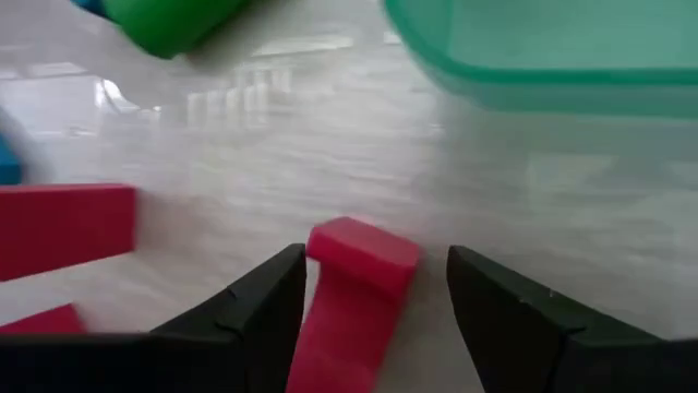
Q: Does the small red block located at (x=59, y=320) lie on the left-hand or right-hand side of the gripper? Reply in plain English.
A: From the hand's current position, the small red block located at (x=59, y=320) is to the left.
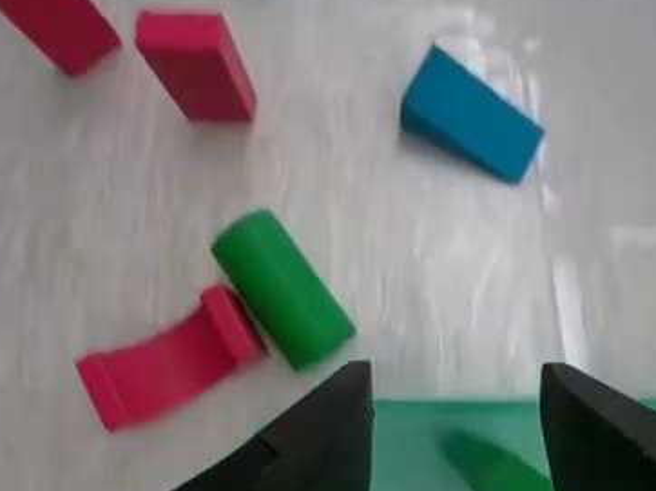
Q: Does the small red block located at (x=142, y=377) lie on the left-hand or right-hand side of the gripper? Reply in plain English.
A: From the hand's current position, the small red block located at (x=142, y=377) is to the left.
